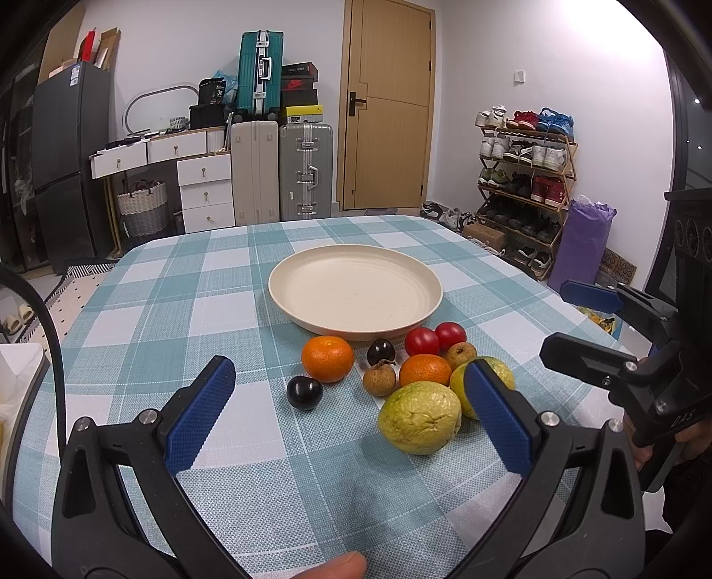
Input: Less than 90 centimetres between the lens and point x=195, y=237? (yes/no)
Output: Yes.
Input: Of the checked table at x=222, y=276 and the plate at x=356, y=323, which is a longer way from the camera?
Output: The checked table.
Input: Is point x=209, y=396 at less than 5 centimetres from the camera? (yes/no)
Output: No.
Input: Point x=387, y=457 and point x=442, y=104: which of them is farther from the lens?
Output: Point x=442, y=104.
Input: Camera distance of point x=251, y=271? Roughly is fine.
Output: 37 centimetres.
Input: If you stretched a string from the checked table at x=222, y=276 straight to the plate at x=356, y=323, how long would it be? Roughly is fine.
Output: 21 centimetres.
